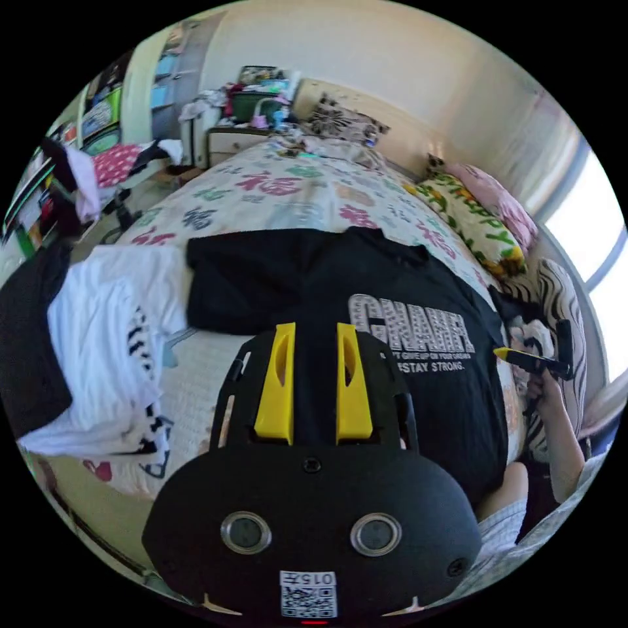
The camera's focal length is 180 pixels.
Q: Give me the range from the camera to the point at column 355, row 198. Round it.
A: 30 in
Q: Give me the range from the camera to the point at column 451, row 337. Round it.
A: 19 in
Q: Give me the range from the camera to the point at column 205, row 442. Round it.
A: 9 in
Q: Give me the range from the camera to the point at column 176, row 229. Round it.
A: 15 in
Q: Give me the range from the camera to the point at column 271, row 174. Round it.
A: 27 in
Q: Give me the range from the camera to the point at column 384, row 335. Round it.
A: 16 in
